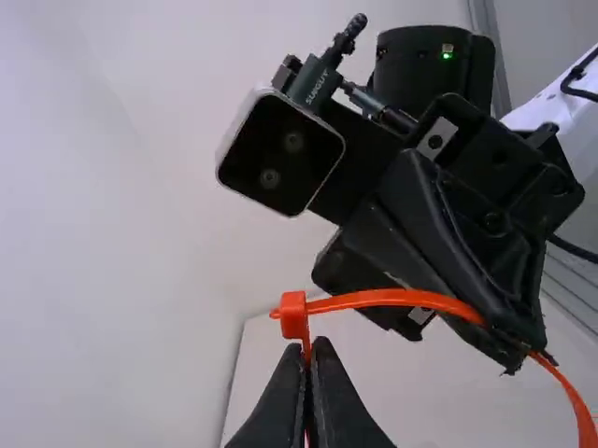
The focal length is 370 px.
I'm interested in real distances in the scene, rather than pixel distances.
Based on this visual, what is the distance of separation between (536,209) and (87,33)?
0.924 metres

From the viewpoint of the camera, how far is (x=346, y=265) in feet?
0.519

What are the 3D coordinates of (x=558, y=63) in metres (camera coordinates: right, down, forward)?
(0.554, -0.361, 0.797)

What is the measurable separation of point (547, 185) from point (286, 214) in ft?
0.340

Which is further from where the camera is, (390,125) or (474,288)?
(390,125)

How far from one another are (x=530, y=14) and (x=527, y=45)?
0.191ft

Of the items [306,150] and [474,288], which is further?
[306,150]

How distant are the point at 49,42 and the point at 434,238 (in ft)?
2.777

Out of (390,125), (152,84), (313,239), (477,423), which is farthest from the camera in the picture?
(313,239)

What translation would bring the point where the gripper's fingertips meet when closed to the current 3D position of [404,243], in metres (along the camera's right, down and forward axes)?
(0.030, -0.029, 0.021)

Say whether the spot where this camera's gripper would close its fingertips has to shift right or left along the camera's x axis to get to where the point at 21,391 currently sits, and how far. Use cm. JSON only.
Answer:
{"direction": "left", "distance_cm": 31.0}

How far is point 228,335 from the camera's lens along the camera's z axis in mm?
919

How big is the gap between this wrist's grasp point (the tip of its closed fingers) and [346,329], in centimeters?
77.8

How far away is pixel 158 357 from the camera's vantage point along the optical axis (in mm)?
630

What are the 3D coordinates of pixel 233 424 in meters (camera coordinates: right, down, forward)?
(-0.145, 0.386, 0.710)

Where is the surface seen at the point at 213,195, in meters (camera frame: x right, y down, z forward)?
(-0.232, -0.079, 0.904)

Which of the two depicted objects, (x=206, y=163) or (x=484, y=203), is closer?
(x=484, y=203)

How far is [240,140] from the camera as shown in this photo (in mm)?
139

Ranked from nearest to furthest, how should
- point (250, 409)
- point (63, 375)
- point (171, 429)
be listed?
point (63, 375)
point (171, 429)
point (250, 409)

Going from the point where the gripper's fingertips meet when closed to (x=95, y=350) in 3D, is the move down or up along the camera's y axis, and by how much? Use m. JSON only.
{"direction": "down", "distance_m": 0.138}

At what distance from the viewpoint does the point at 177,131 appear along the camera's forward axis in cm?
84.3

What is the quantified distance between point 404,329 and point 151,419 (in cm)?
53.8

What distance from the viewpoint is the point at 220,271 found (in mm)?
983

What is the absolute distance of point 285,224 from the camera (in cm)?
93.8

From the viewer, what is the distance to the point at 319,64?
5.58 inches

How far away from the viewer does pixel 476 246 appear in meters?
0.133

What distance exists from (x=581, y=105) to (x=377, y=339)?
618 mm
